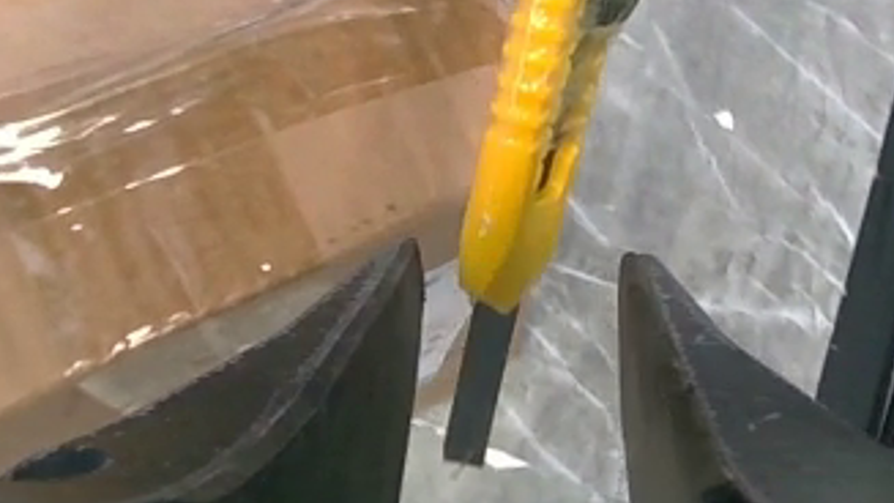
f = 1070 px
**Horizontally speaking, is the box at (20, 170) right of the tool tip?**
nope

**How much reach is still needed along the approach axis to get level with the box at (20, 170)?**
44 mm

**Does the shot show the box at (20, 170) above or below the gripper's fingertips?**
above

